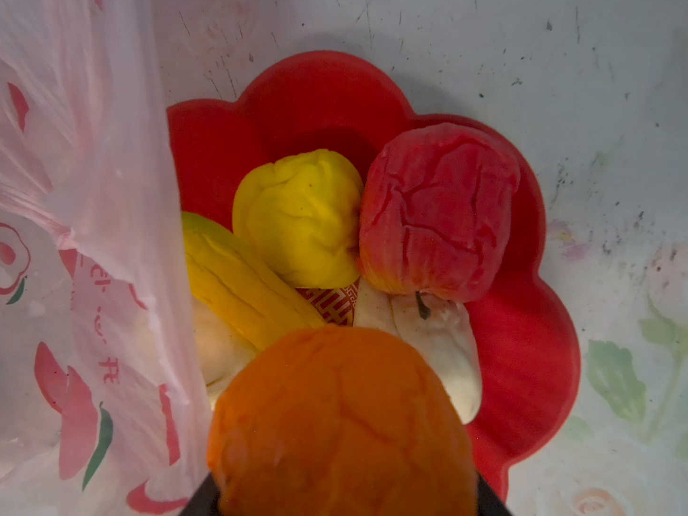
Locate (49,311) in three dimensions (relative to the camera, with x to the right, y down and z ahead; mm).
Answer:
(-219, 38, 230)

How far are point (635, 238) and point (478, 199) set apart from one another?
141mm

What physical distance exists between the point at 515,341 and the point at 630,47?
0.567ft

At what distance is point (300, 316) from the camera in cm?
15.1

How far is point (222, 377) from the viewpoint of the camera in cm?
15.1

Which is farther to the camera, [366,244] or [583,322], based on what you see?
[583,322]

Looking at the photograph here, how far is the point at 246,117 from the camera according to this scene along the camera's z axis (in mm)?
166

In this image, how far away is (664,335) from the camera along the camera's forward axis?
0.636ft

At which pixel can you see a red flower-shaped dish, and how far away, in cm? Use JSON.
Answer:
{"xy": [319, 104], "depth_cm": 16.5}

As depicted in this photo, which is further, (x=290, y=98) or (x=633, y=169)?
(x=633, y=169)

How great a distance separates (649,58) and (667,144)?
0.047 metres

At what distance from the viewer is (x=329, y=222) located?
144 mm

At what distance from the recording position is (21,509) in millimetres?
243

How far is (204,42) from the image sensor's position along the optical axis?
211mm

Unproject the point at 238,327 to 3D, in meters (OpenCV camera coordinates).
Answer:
(-0.047, 0.029, 0.140)

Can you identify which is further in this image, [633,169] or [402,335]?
[633,169]

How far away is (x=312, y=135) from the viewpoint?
0.175 metres

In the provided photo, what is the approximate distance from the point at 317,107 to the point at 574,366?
170 mm
